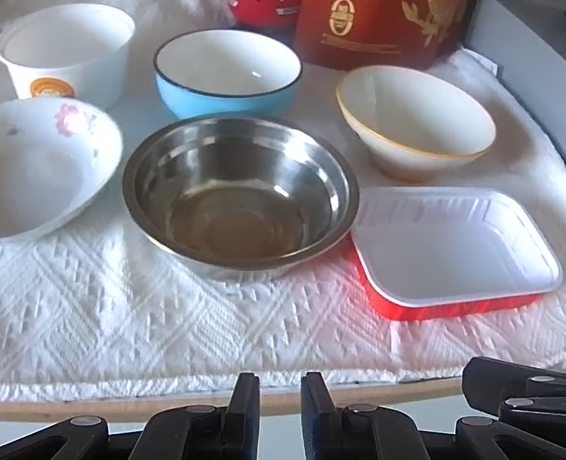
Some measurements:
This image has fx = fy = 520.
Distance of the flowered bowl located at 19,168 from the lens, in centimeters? It's 43.1 cm away.
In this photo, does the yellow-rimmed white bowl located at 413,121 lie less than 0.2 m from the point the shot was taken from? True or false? False.
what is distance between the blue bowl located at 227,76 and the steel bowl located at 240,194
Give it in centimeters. Best guess: 16.3 cm.
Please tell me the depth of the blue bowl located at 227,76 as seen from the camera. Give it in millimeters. 534 mm from the camera.
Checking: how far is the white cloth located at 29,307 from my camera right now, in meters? 0.340 m or so.
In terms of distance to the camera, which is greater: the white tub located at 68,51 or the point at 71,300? The white tub located at 68,51 sits farther back.
